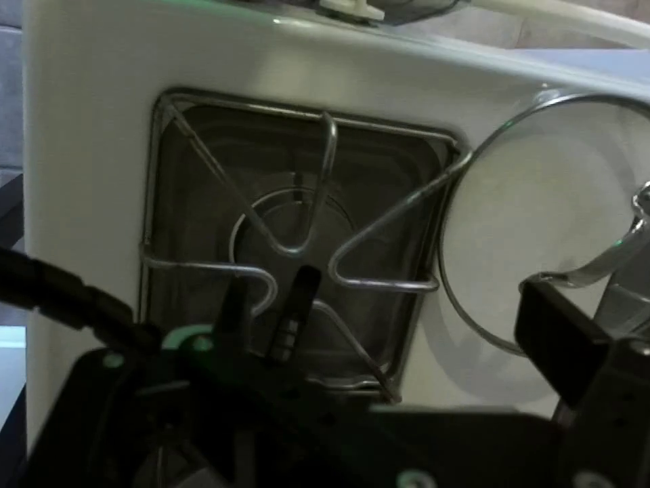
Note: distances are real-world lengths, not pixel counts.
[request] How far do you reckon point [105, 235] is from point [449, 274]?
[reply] 260 mm
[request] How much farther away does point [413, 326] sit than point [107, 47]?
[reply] 131 mm
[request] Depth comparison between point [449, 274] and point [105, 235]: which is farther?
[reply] point [449, 274]
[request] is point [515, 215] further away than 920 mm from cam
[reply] no
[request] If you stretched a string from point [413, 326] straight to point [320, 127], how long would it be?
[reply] 182 mm
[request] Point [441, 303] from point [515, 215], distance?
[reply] 91 mm
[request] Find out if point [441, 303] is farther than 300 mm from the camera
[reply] yes
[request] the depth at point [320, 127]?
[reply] 343 mm
